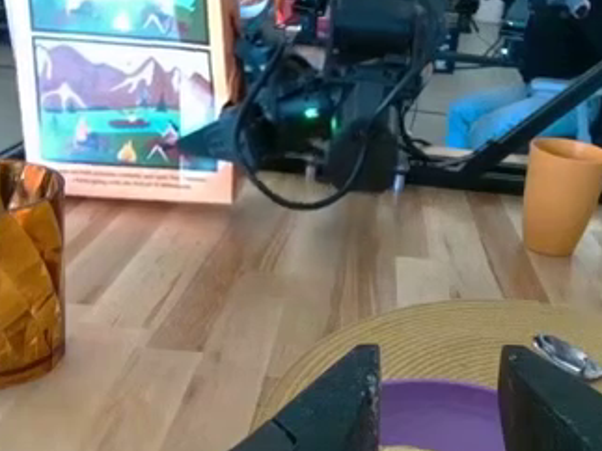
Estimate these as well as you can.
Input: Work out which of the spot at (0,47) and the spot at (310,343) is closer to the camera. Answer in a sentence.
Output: The spot at (0,47) and the spot at (310,343) differ in depth, and the closer of them is the spot at (310,343).
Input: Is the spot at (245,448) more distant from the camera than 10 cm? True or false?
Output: False
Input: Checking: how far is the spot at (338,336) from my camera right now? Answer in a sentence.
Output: The camera sees the spot at (338,336) at a depth of 43.1 cm.
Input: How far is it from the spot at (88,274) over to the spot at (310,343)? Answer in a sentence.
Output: The 3D distance between the spot at (88,274) and the spot at (310,343) comes to 19.3 cm.
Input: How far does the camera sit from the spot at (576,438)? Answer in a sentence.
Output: The spot at (576,438) appears at a camera distance of 6.6 cm.
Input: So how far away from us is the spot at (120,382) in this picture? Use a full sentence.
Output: The camera's distance to the spot at (120,382) comes out to 38.0 cm.
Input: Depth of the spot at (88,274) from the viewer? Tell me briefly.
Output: The spot at (88,274) sits 50.2 cm from the camera.
